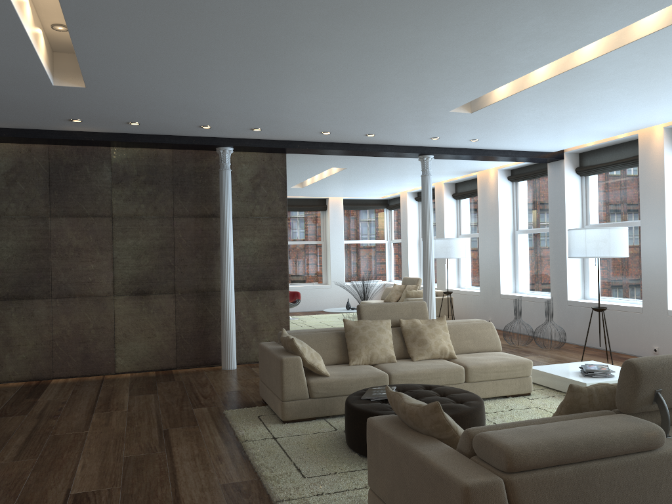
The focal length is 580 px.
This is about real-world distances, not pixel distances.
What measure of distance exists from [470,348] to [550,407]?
3.53ft

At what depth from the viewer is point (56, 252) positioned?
284 inches

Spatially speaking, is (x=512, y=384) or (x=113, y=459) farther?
(x=512, y=384)

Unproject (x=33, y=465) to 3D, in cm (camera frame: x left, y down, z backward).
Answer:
(216, 153, -416)

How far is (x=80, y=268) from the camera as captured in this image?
7.29 meters

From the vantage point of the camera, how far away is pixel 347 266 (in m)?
16.0

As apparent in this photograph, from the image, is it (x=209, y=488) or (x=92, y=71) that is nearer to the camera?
(x=209, y=488)

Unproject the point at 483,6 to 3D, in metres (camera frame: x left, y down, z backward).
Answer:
(-0.93, -1.54, -3.65)

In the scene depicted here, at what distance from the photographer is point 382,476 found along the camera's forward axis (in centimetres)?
290

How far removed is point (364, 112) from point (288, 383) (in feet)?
9.95

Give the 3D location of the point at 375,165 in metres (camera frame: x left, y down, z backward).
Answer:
(-0.68, -1.49, -10.07)

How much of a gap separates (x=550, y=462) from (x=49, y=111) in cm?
574

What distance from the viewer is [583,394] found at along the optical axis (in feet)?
9.11

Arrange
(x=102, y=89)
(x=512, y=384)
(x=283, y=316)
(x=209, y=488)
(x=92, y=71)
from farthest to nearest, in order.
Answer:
1. (x=283, y=316)
2. (x=512, y=384)
3. (x=102, y=89)
4. (x=92, y=71)
5. (x=209, y=488)

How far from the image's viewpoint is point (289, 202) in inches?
606

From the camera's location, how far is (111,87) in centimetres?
520

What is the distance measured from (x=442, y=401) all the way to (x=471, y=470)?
2.00 m

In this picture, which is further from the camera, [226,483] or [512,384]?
[512,384]

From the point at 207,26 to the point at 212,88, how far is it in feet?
4.70

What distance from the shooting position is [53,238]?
23.6 feet

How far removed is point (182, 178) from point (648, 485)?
6.53 m

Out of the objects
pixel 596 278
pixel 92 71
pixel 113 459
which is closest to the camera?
pixel 113 459

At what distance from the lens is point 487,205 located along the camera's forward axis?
36.7 ft
